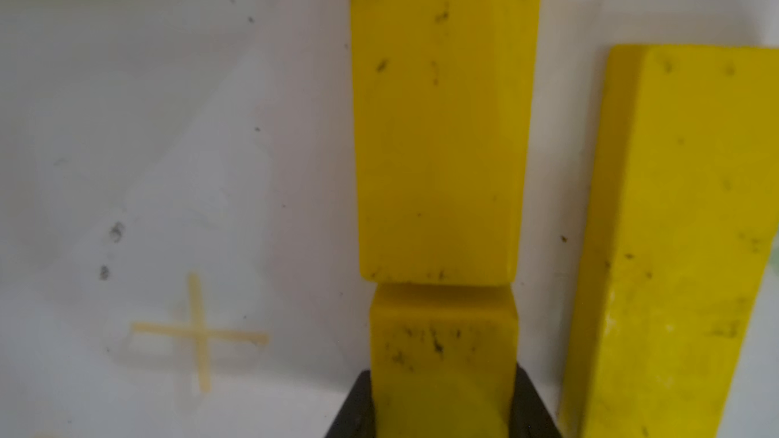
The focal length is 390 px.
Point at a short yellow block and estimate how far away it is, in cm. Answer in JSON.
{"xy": [444, 332], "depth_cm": 7.4}
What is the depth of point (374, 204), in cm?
6.7
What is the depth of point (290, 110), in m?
0.079
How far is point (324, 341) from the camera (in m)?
0.095
